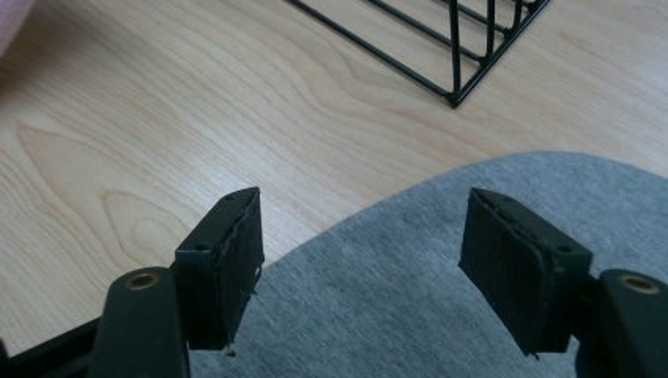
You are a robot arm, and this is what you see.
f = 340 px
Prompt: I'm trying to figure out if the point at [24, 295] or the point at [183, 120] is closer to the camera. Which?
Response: The point at [24, 295]

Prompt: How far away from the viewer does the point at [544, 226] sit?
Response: 0.072 meters

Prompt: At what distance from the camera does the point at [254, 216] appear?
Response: 0.086 meters

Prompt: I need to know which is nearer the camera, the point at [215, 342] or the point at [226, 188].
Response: The point at [215, 342]

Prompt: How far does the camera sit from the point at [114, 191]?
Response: 0.143 meters

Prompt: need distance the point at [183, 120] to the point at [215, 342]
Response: 0.121 meters

